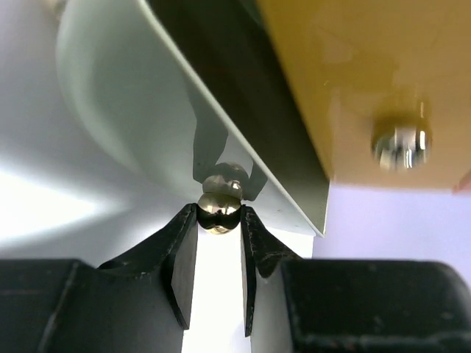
Operator: Give the lateral move that would center the gripper on the yellow drawer at (353, 80). Round it.
Robot: right 5 cm
Operator: What's the camera's distance to the yellow drawer at (353, 80)? Round it.
Robot: 11 cm
